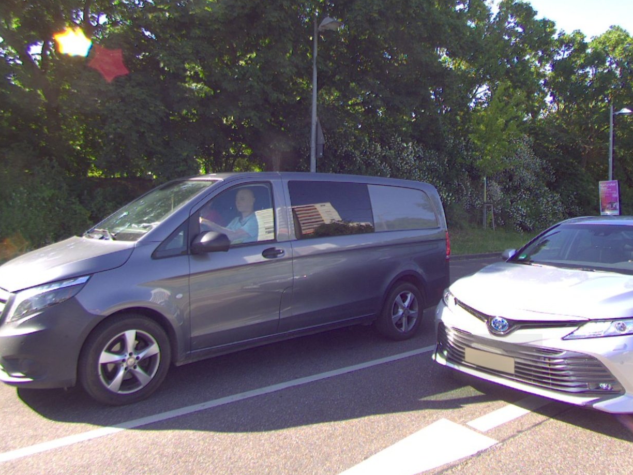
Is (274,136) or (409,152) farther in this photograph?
(409,152)

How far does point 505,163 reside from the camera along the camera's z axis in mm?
21669

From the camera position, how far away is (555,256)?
5.63 meters

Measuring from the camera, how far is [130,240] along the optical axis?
13.8 feet

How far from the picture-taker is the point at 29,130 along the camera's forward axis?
48.8 ft

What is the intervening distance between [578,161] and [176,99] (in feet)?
80.1

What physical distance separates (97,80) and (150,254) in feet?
29.1

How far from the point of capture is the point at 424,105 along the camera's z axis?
54.0 feet

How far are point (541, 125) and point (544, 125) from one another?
0.24 m

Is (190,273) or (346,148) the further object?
(346,148)

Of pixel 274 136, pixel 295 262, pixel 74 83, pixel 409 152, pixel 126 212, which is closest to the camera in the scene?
pixel 295 262

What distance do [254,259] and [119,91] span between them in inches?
344

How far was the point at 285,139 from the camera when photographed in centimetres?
1495

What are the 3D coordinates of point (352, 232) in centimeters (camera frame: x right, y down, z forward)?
(39, -5, 548)

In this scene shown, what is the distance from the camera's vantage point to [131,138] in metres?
12.4

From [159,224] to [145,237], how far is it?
19cm

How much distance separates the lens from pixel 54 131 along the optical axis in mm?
17196

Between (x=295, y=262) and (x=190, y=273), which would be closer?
(x=190, y=273)

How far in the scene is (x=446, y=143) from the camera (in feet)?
82.2

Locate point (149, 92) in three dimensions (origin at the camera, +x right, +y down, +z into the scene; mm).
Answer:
(-4098, -3409, 12474)

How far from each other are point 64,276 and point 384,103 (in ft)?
40.2

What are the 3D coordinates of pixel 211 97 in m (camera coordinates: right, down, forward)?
(-2.82, -3.63, 13.68)

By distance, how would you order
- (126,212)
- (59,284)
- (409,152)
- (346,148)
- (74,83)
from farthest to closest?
(409,152)
(346,148)
(74,83)
(126,212)
(59,284)
